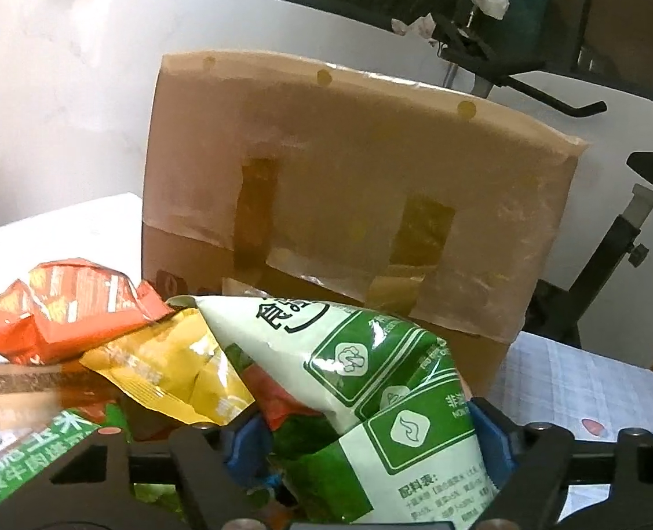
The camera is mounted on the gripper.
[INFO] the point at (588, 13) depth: 115.3 cm
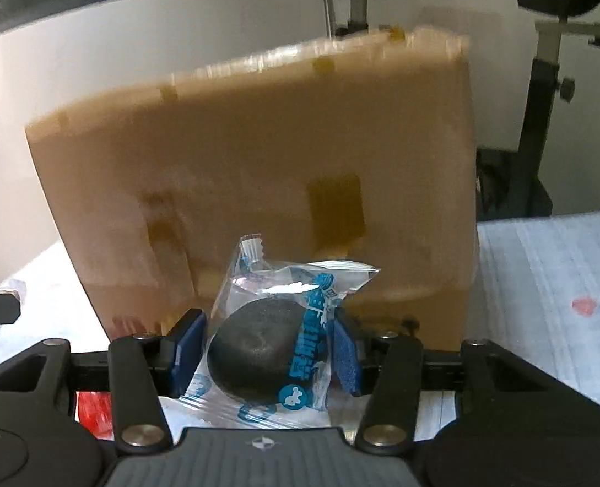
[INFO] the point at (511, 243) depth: 40.1 cm
